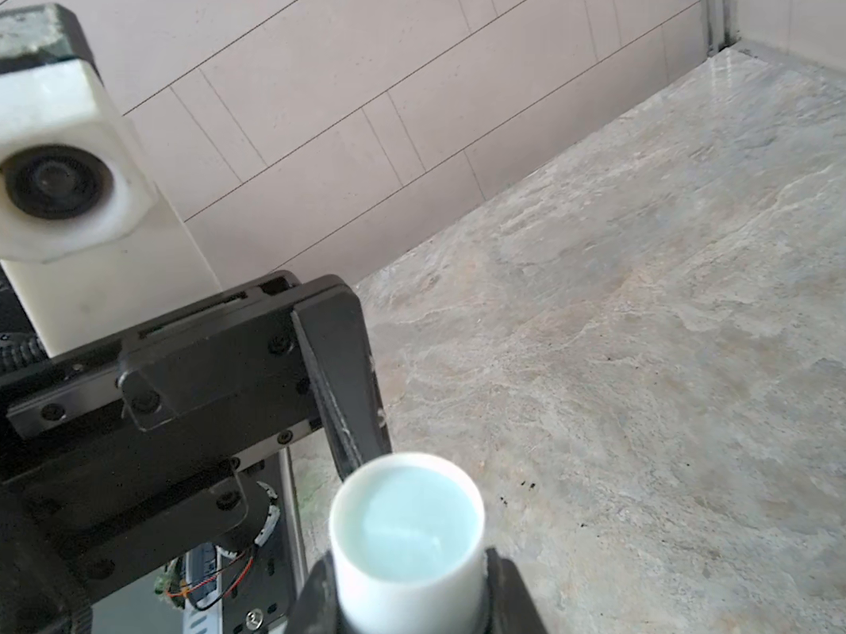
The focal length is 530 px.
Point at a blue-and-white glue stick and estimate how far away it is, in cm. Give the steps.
Location: (405, 513)
Edge pixels: (337, 594), (486, 587)
Size in pixels = sqrt((486 - 337)^2 + (594 - 587)^2) = 149 px
Physical size: about 2.1 cm
Distance = focal length * physical size / size in pixels = 530 * 2.1 / 149 = 7.5 cm
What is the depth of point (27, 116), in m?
0.107
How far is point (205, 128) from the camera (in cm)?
63.0
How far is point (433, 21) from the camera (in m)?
0.643
